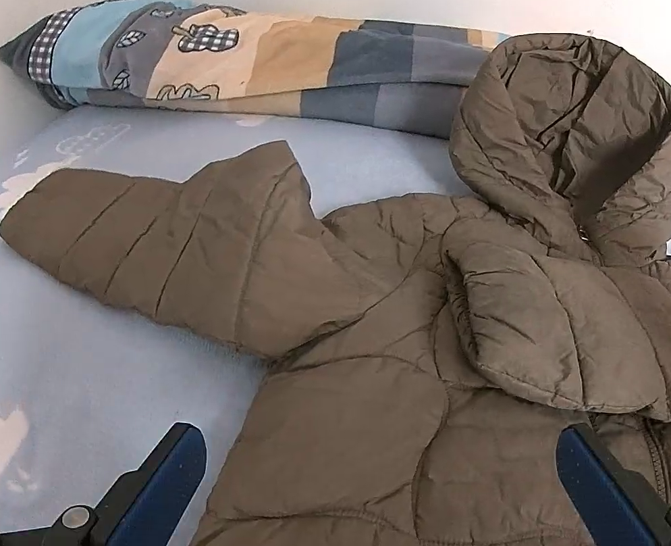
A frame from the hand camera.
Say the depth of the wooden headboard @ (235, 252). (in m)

This image doesn't seem to have a wooden headboard in it.

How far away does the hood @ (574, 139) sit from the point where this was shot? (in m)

0.406 m

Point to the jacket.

(426, 463)

